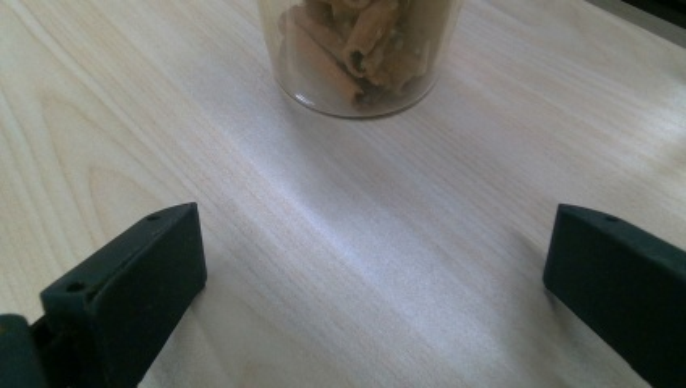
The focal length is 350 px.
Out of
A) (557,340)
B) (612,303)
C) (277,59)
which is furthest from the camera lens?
(277,59)

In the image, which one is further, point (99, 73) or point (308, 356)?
point (99, 73)

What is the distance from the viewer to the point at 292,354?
0.087 metres

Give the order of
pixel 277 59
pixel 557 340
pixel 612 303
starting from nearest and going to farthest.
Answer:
pixel 612 303 → pixel 557 340 → pixel 277 59

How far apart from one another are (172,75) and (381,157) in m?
0.084

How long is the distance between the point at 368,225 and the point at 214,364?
5.4cm

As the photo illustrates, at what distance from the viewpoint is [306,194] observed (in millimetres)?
108

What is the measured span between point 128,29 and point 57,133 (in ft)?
0.174

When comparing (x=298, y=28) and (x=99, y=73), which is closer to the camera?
(x=298, y=28)

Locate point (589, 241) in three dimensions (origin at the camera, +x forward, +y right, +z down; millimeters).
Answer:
(72, 51, 10)

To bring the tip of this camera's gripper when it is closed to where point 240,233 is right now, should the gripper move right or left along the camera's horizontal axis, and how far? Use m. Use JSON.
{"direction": "left", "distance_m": 0.038}

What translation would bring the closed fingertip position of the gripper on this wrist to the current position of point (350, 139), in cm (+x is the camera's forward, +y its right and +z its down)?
(0.5, -0.6, -2.4)

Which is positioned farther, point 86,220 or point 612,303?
point 86,220

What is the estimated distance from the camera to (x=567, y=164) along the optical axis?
113 mm

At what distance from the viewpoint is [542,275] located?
0.316ft

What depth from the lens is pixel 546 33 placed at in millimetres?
141

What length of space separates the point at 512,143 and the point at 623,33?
3.09 inches

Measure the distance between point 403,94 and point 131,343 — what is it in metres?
0.098

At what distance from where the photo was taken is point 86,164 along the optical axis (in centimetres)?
11.3

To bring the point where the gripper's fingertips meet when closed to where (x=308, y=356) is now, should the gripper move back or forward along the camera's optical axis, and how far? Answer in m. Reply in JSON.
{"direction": "back", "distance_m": 0.025}

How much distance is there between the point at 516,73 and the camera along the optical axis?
0.431ft

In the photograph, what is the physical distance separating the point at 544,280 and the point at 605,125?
0.065 metres

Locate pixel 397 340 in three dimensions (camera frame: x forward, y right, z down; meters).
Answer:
(0.089, 0.014, 0.037)

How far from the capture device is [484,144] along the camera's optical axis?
116 millimetres

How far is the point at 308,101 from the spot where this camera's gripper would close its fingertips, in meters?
0.044

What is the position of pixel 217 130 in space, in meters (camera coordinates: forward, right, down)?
(0.119, -0.042, -0.022)

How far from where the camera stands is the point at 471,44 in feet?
0.453
